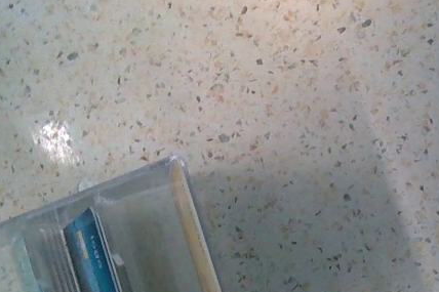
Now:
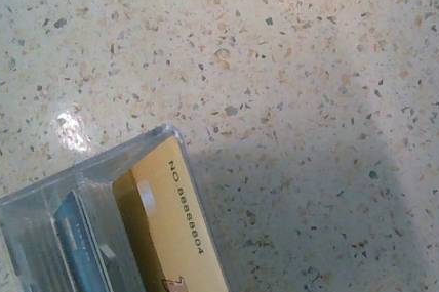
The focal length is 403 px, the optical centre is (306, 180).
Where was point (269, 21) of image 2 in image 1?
[259, 61]
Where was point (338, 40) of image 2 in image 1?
[319, 80]
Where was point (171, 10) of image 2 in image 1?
[173, 49]
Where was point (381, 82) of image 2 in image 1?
[354, 117]
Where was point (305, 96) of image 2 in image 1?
[289, 128]
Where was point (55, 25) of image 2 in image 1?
[68, 57]
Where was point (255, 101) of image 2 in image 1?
[245, 131]
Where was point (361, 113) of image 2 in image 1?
[337, 143]
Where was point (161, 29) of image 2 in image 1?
[164, 64]
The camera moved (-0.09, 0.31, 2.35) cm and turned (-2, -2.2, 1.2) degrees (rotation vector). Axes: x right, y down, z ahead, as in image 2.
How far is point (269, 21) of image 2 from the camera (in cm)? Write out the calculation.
Match in image 1: (259, 61)
Lens distortion: small
Corrected for the turn = (259, 61) rotated by (2, 2.2, -1.2) degrees = (272, 47)
Disparity in y = 47 − 21 = 26 px
Pixels from centre = 47 − 180 = -133 px
Depth = (focal length × move down − pixels from centre × move ahead) ÷ disparity = (403 × 0.31 − (-133) × 2.35) ÷ 26 = (124.93 − (-312.55)) ÷ 26 = 437.48 ÷ 26 = 16.8 cm
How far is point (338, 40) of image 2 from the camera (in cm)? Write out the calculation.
Match in image 1: (319, 80)
Lens distortion: small
Corrected for the turn = (319, 80) rotated by (2, 2.2, -1.2) degrees = (332, 64)
Disparity in y = 64 − 40 = 24 px
Pixels from centre = 64 − 180 = -116 px
Depth = (focal length × move down − pixels from centre × move ahead) ÷ disparity = (403 × 0.31 − (-116) × 2.35) ÷ 24 = (124.93 − (-272.6)) ÷ 24 = 397.53 ÷ 24 = 16.6 cm
